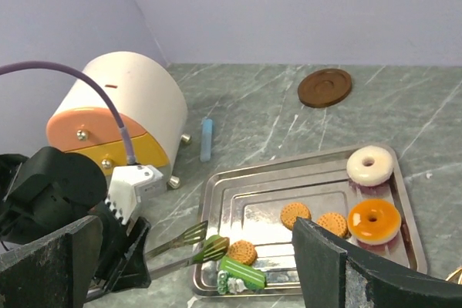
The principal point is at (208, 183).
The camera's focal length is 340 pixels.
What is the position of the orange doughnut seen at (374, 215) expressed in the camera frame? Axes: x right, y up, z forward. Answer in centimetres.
[23.8, -4.6, 47.9]
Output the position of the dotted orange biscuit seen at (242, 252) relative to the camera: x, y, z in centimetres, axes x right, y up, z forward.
[5.5, -11.3, 54.9]
